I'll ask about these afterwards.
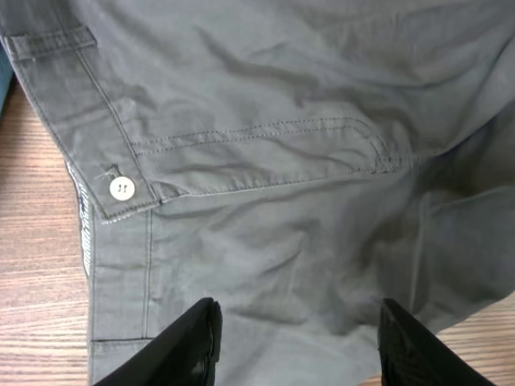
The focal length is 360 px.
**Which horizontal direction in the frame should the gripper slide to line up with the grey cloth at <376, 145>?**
right

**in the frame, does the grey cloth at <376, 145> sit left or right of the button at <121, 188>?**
right

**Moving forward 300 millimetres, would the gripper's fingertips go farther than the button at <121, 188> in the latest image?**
yep

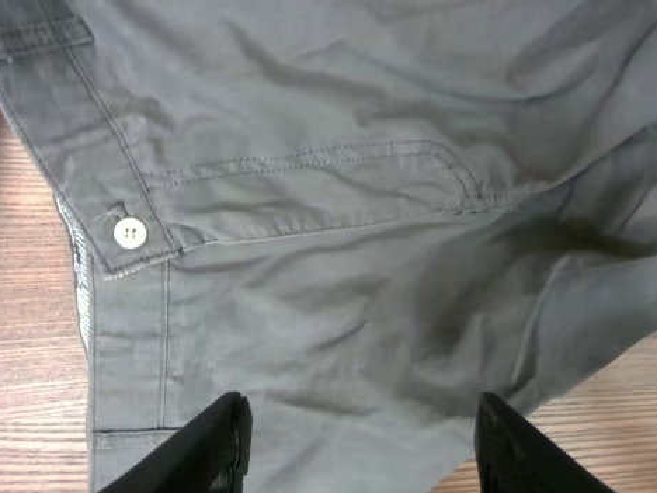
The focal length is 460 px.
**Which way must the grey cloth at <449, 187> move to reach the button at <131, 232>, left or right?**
left

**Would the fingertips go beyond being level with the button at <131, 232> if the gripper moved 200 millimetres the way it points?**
yep

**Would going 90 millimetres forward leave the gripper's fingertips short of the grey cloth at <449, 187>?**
yep

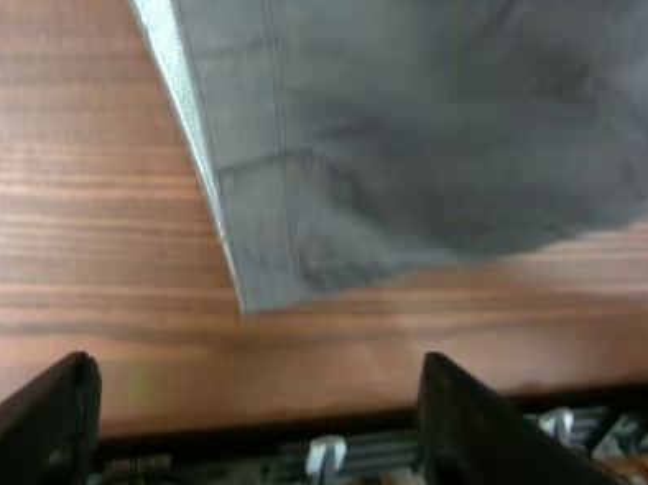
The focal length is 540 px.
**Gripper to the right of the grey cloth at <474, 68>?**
nope

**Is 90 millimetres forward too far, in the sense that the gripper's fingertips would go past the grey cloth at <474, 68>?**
nope

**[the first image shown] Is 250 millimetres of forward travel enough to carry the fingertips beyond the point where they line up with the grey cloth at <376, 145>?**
yep

